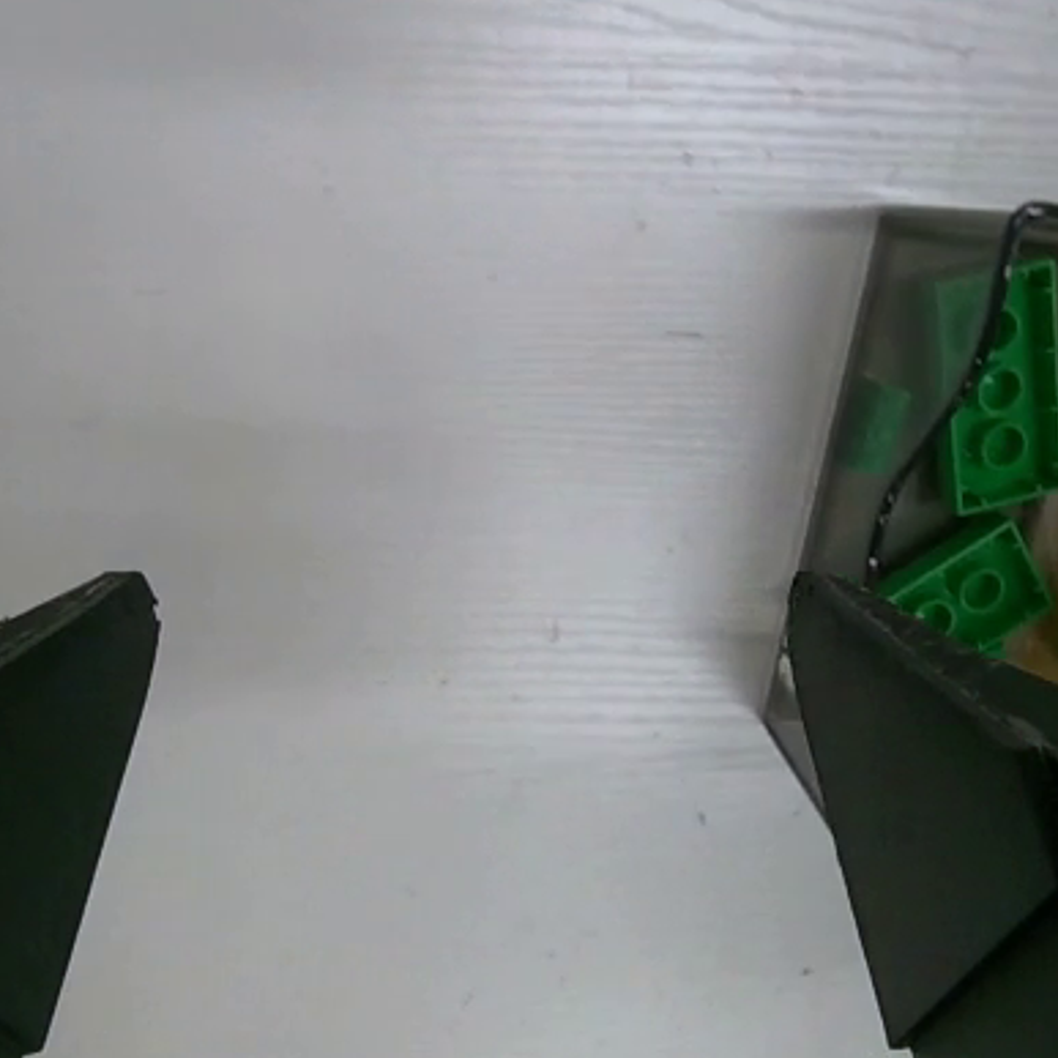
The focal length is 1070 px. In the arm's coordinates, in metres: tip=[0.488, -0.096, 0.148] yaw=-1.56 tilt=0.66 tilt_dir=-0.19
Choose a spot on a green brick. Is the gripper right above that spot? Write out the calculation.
Green brick: at (974, 586)
Spot straight below the gripper: (407, 420)
Gap right in the image ≈ 0.155 m
Gap up in the image ≈ -0.051 m
Image right, in the arm's axes = (cos(yaw), sin(yaw)) = (cos(-1.56), sin(-1.56)) = (0.011, -1.000)
Image up, in the arm's axes = (-sin(yaw), cos(yaw)) = (1.000, 0.011)
Move = gap right · image right + gap up · image up = 0.155 · (0.011, -1.000) + (-0.051) · (1.000, 0.011) = (-0.049, -0.156) m
New position = tip + move = (0.488, -0.096) + (-0.049, -0.156) = (0.439, -0.252) m
Distance to move = √((-0.049)² + (-0.156)²) = 0.164 m
Lined up (within 0.02 m)? 0.164 ≥ 0.02, so no
